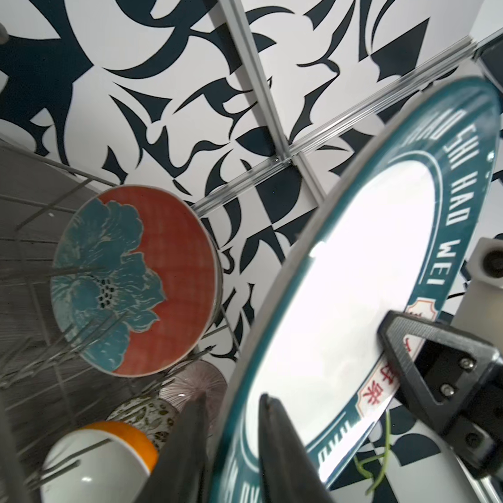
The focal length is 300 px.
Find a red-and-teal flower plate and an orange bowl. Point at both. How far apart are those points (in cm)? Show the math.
Red-and-teal flower plate: pixel (134, 282), depth ≈ 37.7 cm
Orange bowl: pixel (92, 472), depth ≈ 28.9 cm
Difference in the image plane ≈ 16.3 cm
Depth difference = 37.7 - 28.9 = 8.8 cm
Straight-line distance = sqrt(difference in the image plane^2 + depth difference^2) = sqrt(16.3^2 + 8.8^2) = 18.5 cm
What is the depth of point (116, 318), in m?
0.376
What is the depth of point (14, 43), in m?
0.413
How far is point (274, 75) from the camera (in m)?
0.641
